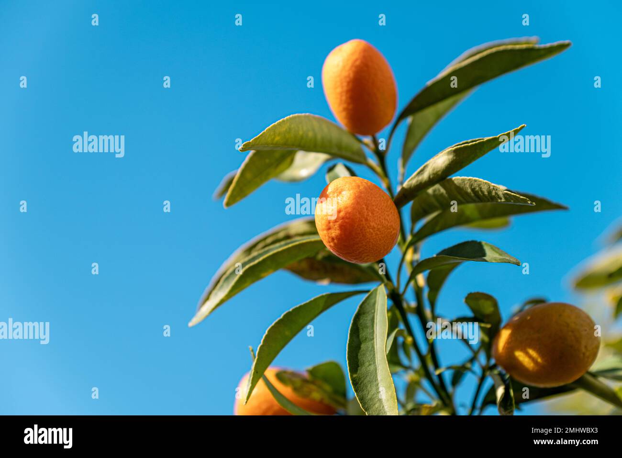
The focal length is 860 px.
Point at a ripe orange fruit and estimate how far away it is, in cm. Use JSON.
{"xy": [547, 345], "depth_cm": 29.1}
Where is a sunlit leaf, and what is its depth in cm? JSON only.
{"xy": [449, 164], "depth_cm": 27.4}
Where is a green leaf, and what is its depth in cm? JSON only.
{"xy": [479, 72], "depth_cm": 30.7}
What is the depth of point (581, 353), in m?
0.290
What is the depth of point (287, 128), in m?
0.278
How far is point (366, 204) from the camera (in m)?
0.263
